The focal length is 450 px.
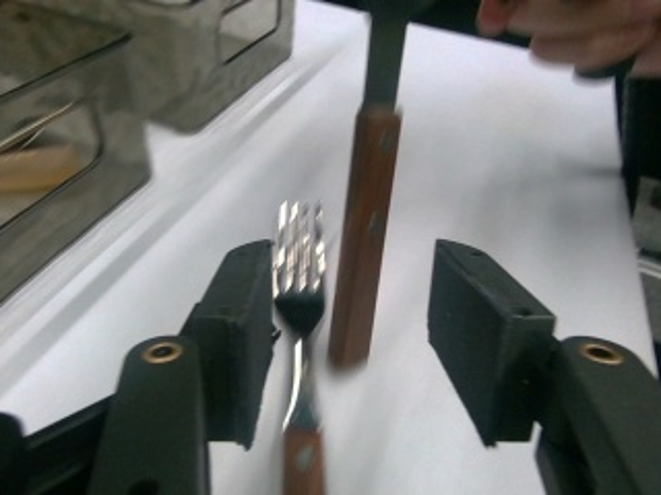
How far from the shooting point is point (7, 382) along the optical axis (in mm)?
156

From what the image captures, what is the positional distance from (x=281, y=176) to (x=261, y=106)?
8.1 centimetres

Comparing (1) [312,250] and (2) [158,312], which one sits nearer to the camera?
(2) [158,312]

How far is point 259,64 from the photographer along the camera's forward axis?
1.074 feet

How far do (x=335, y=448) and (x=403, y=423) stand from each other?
2.8 centimetres

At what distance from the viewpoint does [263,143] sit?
27.9 centimetres

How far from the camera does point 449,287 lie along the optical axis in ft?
0.293

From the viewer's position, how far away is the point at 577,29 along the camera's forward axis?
0.590 ft

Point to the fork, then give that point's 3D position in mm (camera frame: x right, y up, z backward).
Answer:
(300, 271), at (-14, -11, -207)

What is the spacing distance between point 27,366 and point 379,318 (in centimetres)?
13.9

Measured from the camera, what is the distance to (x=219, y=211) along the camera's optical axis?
0.759 feet

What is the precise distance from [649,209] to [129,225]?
155.4 centimetres

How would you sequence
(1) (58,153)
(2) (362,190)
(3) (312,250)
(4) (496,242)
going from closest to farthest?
(2) (362,190), (1) (58,153), (3) (312,250), (4) (496,242)

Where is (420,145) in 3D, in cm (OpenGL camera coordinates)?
(5.9, 6.7, -29.9)

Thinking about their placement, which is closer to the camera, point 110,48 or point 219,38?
point 110,48

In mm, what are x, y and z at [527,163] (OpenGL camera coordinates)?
(129, 55, -299)

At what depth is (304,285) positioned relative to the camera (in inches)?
7.89

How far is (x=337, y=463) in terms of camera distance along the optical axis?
153 mm
